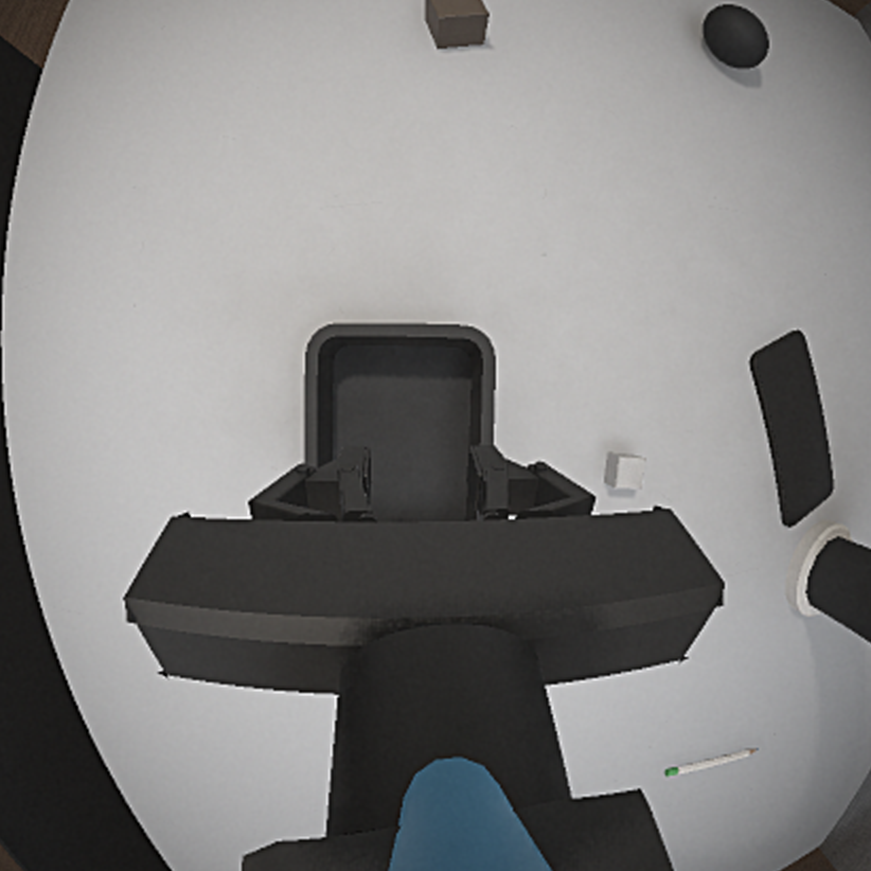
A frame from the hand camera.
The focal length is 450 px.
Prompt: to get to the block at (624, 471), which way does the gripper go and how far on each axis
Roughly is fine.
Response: right: 14 centimeters; down: 5 centimeters; forward: 8 centimeters

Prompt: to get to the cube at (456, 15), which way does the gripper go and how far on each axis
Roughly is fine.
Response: right: 4 centimeters; up: 25 centimeters; forward: 19 centimeters

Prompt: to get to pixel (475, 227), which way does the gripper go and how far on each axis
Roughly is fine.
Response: right: 4 centimeters; up: 8 centimeters; forward: 16 centimeters

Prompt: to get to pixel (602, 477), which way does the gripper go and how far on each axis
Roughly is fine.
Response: right: 13 centimeters; down: 7 centimeters; forward: 9 centimeters

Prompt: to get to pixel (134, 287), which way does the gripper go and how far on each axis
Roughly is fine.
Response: left: 20 centimeters; up: 5 centimeters; forward: 16 centimeters

